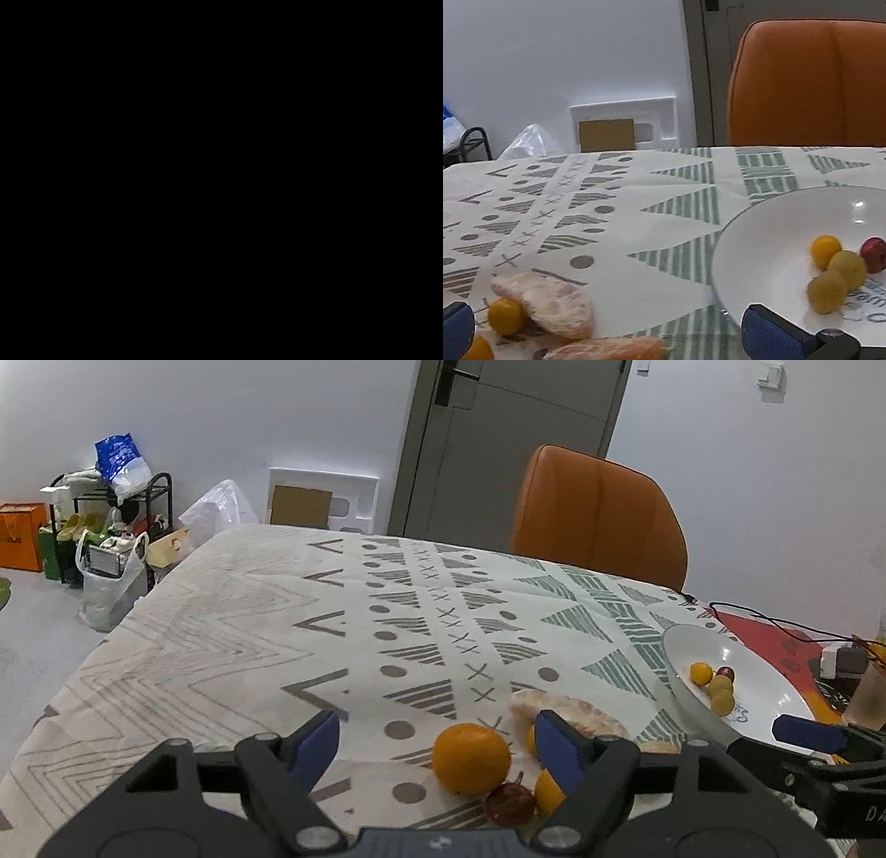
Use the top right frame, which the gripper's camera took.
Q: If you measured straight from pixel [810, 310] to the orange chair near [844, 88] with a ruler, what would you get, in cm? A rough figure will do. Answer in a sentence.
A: The estimated distance from the orange chair near [844, 88] to pixel [810, 310] is 61 cm.
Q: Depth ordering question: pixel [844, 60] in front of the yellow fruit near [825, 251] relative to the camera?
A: no
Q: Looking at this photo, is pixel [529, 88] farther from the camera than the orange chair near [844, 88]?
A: yes
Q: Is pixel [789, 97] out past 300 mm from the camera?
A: yes
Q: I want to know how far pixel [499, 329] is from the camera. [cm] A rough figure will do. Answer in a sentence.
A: Looking through the camera, pixel [499, 329] is about 24 cm away.
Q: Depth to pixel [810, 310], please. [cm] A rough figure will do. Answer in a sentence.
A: The camera sees pixel [810, 310] at a depth of 24 cm.
